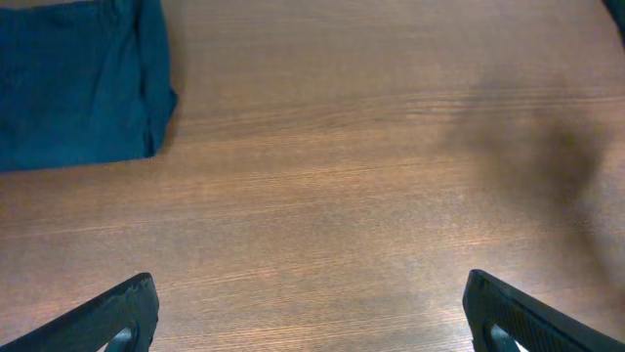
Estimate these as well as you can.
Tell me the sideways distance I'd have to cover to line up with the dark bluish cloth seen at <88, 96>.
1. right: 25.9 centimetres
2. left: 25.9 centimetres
2. left: 25.9 centimetres
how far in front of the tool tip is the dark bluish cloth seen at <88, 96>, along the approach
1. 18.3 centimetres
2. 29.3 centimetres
2. 29.3 centimetres
